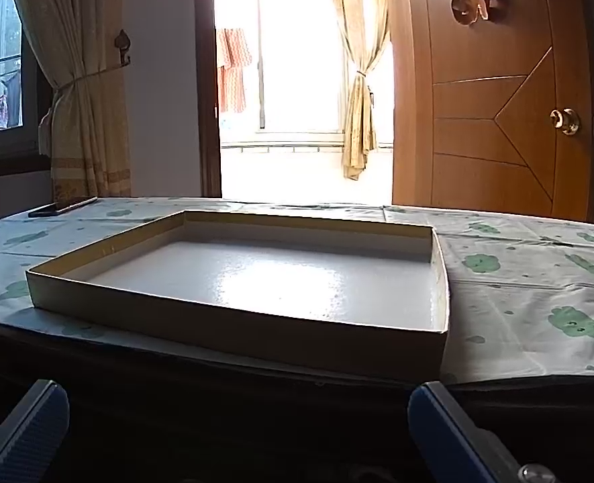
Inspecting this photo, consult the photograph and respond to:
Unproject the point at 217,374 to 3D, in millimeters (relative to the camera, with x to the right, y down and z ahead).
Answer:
(-35, 59, 175)

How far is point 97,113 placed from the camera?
1.08m

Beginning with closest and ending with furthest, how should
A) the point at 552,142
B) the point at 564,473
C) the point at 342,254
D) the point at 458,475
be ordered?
the point at 458,475 < the point at 564,473 < the point at 342,254 < the point at 552,142

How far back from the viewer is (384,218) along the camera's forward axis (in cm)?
54.2

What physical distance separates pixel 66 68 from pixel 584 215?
1439 mm

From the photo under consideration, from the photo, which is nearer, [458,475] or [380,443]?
[458,475]

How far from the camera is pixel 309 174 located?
114.99 inches

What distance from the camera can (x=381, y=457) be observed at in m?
0.16

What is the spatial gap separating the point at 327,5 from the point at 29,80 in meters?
2.23

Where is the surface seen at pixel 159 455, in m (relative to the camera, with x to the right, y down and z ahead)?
(-0.068, 0.110, 0.183)

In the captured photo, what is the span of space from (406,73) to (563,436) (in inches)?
59.81

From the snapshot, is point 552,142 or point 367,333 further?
point 552,142

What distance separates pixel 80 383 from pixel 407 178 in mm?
1499

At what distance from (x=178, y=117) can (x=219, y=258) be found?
97.9cm

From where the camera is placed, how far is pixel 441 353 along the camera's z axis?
0.557ft

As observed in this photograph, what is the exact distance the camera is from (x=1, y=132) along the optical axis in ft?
3.56

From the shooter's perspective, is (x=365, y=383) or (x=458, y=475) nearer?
(x=458, y=475)

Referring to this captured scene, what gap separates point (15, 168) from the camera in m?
1.05

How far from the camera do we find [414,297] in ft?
0.97

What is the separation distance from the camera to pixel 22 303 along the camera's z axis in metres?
0.25

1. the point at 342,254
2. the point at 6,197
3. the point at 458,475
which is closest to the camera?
the point at 458,475

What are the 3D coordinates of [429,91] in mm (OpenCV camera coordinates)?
(473, -522, 1331)

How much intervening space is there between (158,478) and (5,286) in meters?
0.21
